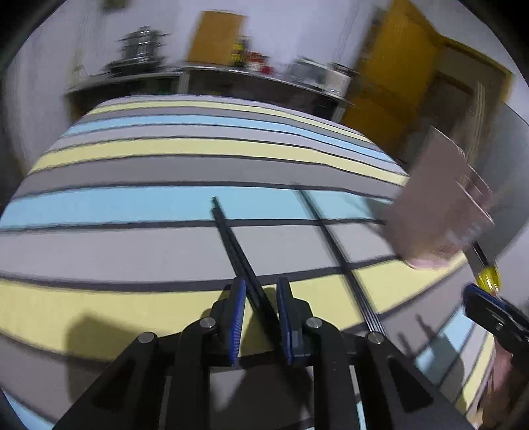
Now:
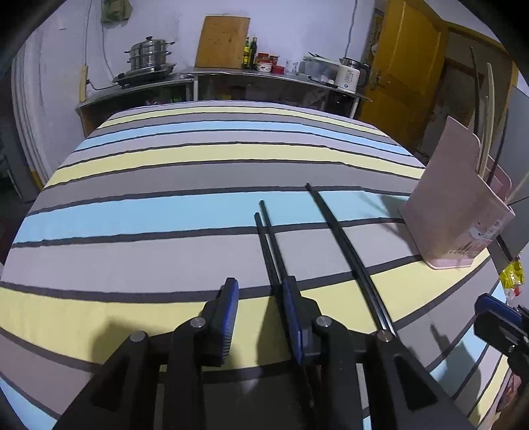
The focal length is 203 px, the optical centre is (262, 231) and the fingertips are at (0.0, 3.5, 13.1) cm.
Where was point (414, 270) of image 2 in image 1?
[395, 268]
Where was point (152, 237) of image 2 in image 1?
[143, 227]
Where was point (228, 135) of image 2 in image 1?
[217, 131]
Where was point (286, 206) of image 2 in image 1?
[272, 202]
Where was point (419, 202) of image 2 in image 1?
[401, 206]
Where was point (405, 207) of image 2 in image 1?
[387, 210]
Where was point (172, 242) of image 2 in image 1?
[164, 232]
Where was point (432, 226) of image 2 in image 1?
[413, 229]
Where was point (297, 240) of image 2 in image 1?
[283, 235]
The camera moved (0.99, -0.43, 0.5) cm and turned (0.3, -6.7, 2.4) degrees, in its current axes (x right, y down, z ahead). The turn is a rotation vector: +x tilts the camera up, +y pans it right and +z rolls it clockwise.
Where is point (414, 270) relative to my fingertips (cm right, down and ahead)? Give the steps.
Same point in image 1: (395, 268)
Lens distortion: too large to triangulate
Estimated depth ≈ 15.5 cm
Right of the camera ≈ 14.9 cm
Down from the camera ≈ 3.8 cm
From the fingertips = (right, down, depth) − fingertips = (14.9, 3.8, 15.5) − (0.0, 3.5, 13.1) = (14.9, 0.3, 2.4) cm
If I closed now, would that point be between the fingertips? no
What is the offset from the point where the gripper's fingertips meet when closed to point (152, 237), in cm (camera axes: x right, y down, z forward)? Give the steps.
Same point in image 1: (143, 227)
Lens distortion: too large to triangulate
Estimated depth ≈ 14.3 cm
Right of the camera ≈ -8.6 cm
Down from the camera ≈ 0.5 cm
From the fingertips = (right, down, depth) − fingertips = (-8.6, 0.5, 14.3) − (0.0, 3.5, 13.1) = (-8.6, -3.0, 1.2) cm
If I closed now, would that point be between the fingertips? no
